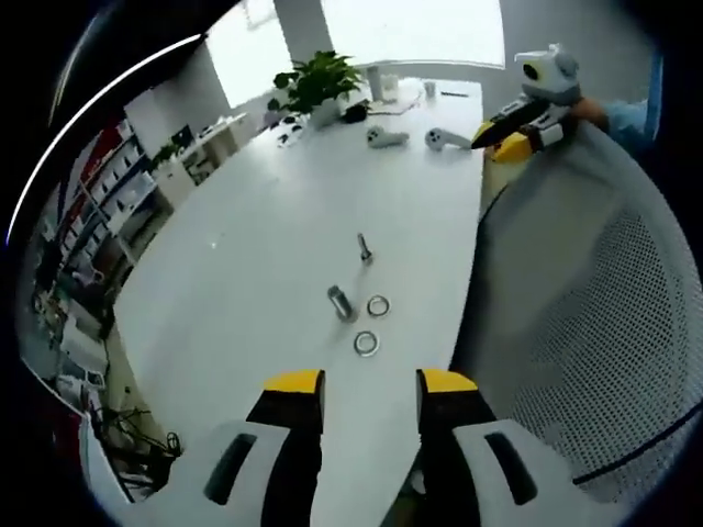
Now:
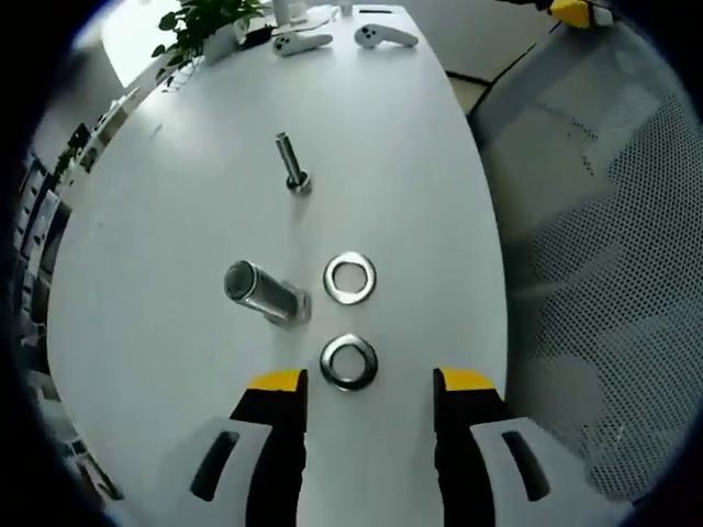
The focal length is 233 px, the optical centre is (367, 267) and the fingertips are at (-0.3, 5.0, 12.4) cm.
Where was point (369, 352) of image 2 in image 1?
[379, 341]
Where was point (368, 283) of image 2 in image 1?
[388, 309]
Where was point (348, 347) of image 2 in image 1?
[369, 336]
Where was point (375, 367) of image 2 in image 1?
[378, 347]
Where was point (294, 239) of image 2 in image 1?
[357, 283]
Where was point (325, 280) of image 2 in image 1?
[368, 304]
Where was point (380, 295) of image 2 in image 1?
[393, 316]
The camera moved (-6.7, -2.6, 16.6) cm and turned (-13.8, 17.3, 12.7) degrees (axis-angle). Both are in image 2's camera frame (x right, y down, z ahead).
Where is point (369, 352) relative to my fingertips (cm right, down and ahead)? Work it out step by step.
In image 1: (379, 341)
Lens distortion: small
Without the rotation = (379, 341) rotated by (13.8, -17.3, -12.7) degrees = (318, 287)
Disparity in y = 287 − 352 = -65 px
Pixels from centre = 287 − 267 = 20 px
Depth = (focal length × move down − pixels from centre × move ahead) / disparity = (233 × (-2.6) − 20 × 16.6) / (-65) = (-605.8 − 332) / (-65) = -937.8 / (-65) = 14.4 cm
Right of the camera ≈ 0.2 cm
Down from the camera ≈ 5.6 cm
From the fingertips = (right, down, depth) − fingertips = (0.2, 5.6, 14.4) − (-0.3, 5.0, 12.4) = (0.5, 0.6, 2.0) cm
If I closed now, would that point be between the fingertips? no
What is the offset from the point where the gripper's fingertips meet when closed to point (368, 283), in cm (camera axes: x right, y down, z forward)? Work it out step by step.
In image 1: (388, 309)
Lens distortion: small
Without the rotation = (388, 309) rotated by (13.8, -17.3, -12.7) degrees = (320, 255)
Disparity in x = 320 − 368 = -48 px
Pixels from centre = 320 − 367 = -47 px
Depth = (focal length × move right − pixels from centre × move ahead) / disparity = (233 × (-6.7) − (-47) × 16.6) / (-48) = (-1561.1 − (-780.2)) / (-48) = -780.9 / (-48) = 16.3 cm
Right of the camera = (x − centre x) × depth / focal length = (368 − 367) × 16.3 / 233 = 0.1 cm
Down from the camera = (y − centre y) × depth / focal length = (283 − 267) × 16.3 / 233 = 1.1 cm
From the fingertips = (right, down, depth) − fingertips = (0.1, 1.1, 16.3) − (-0.3, 5.0, 12.4) = (0.4, -3.9, 3.9) cm
If I closed now, would that point be between the fingertips? no
